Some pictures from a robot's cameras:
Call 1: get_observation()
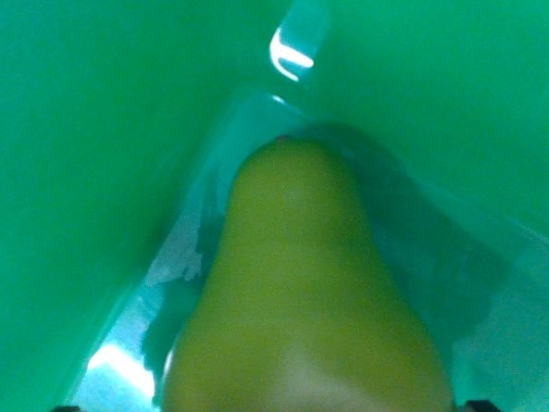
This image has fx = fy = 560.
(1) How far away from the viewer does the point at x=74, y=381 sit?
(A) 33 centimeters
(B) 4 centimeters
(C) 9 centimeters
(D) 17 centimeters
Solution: (D)
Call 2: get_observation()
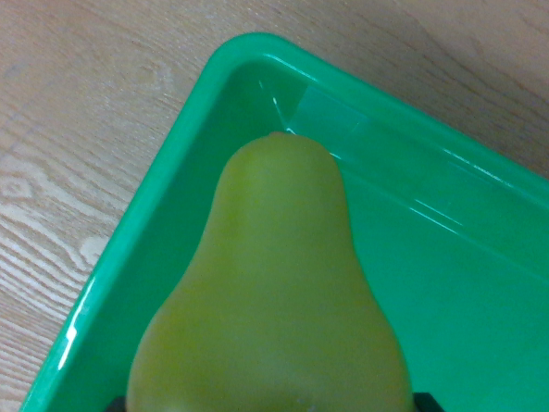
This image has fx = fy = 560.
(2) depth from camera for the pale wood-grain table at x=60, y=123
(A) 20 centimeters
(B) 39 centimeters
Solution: (B)
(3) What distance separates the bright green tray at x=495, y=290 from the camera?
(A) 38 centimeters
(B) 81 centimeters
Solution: (A)
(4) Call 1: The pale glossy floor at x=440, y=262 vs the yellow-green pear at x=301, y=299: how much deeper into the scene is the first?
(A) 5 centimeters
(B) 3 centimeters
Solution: (A)
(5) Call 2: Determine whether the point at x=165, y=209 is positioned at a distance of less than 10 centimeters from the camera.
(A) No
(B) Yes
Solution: (A)
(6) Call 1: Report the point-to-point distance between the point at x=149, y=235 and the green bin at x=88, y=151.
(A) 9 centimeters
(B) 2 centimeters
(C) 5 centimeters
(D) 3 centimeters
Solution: (C)
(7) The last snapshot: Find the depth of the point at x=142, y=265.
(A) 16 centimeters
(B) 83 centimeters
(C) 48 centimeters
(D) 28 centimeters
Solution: (D)
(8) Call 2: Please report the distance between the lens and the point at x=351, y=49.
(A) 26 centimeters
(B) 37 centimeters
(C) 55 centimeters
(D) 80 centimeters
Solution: (B)
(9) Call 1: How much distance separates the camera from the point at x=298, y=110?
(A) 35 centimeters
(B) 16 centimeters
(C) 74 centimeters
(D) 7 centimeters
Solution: (B)
